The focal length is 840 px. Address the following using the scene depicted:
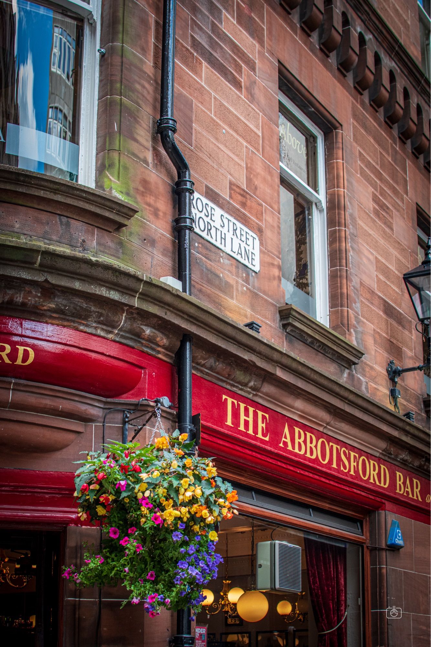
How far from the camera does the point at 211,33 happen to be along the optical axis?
7.65 m

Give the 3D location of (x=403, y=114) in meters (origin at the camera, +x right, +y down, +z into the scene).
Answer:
(2.45, -2.72, 11.00)

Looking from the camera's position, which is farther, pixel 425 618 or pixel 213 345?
pixel 425 618

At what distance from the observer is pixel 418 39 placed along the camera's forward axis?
39.7 feet

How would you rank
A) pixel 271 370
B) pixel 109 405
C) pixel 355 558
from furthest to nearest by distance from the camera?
pixel 355 558 > pixel 271 370 > pixel 109 405

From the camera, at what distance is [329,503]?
27.5ft

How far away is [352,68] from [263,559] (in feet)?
19.6

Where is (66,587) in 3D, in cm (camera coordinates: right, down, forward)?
(-93, 164, 524)

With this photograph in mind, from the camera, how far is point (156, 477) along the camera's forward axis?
472 centimetres

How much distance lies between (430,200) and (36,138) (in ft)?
22.5

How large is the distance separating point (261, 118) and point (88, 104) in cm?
216

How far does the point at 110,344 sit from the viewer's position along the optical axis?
575 centimetres

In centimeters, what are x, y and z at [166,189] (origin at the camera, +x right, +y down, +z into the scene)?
(-39, -106, 664)

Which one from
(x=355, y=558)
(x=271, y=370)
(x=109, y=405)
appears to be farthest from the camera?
(x=355, y=558)

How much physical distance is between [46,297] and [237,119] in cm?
318

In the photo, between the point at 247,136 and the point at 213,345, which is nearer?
the point at 213,345

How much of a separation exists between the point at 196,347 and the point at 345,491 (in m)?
2.86

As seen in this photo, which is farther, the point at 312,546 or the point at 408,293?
the point at 408,293

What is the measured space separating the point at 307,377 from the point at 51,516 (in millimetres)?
2939

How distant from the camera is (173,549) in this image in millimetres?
4715

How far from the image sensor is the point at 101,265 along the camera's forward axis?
5461 millimetres

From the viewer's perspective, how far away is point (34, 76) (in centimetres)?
630

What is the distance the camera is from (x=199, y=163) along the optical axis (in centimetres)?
712
